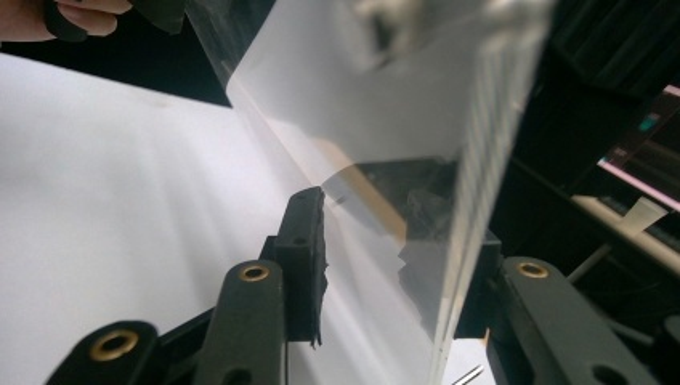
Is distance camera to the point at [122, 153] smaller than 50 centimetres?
yes
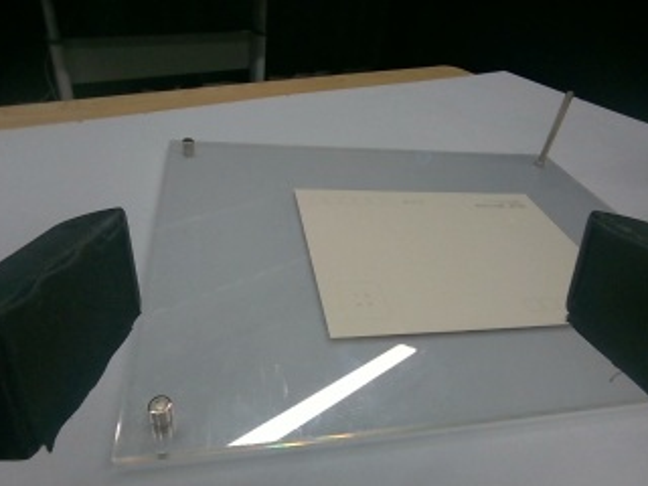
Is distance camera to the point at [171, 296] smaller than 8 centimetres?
no
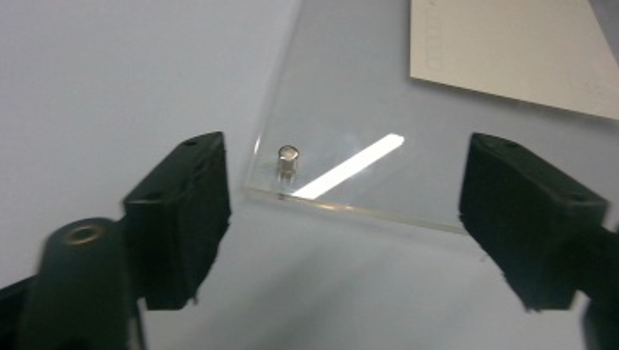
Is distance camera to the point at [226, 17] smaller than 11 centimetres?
no
